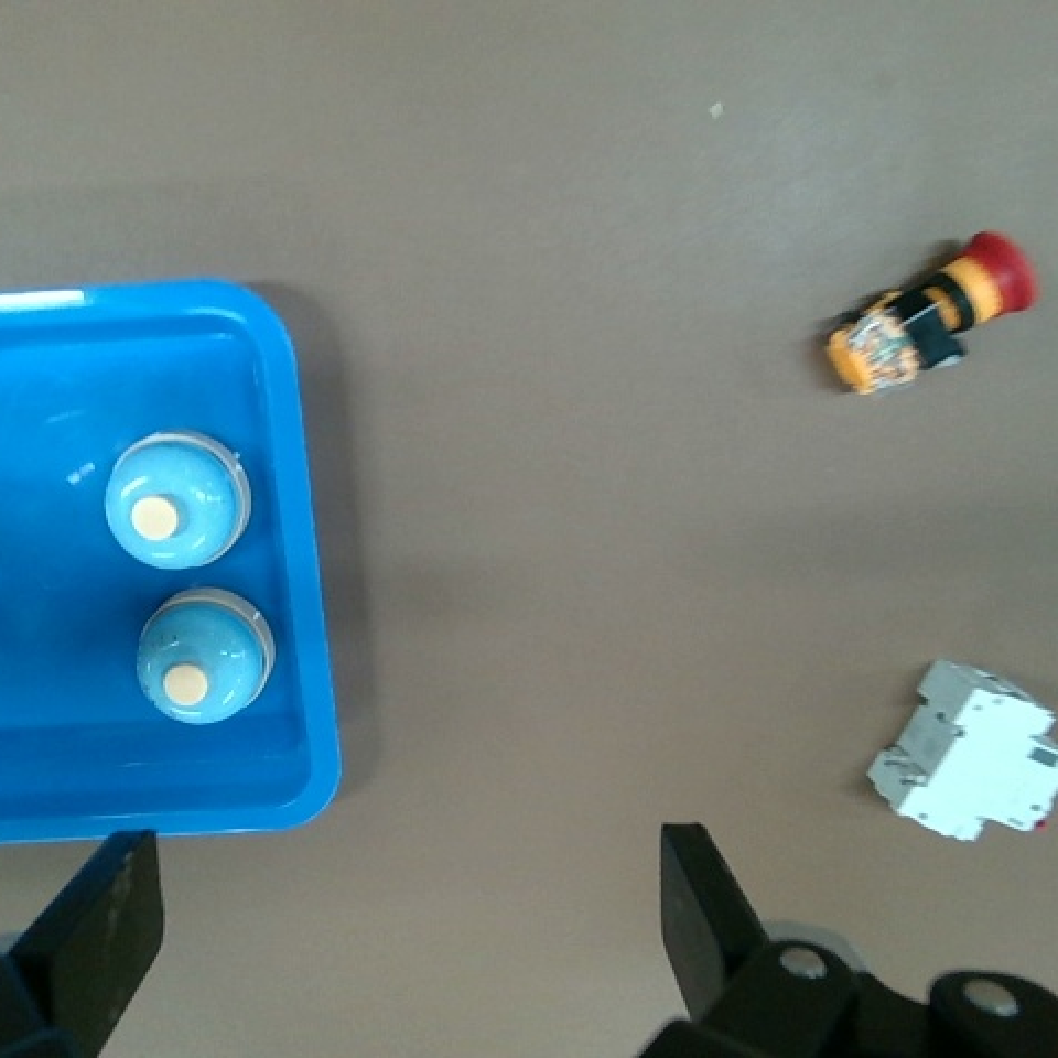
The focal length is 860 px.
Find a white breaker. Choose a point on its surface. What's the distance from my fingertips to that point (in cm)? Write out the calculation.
Where the fingertips would meet: pixel (409, 843), depth ≈ 16.4 cm
White breaker: pixel (977, 759), depth ≈ 40.5 cm
Forward = object depth - fingertip depth = 40.5 - 16.4 = 24.1 cm
Right of the fingertips ≈ 25.6 cm
Down from the fingertips ≈ 4.9 cm
Total distance = sqrt(forward^2 + right^2 + down^2) = sqrt(24.1^2 + 25.6^2 + 4.9^2) = 35.5 cm
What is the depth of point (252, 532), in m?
0.41
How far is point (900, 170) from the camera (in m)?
0.37
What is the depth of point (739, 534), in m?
0.41
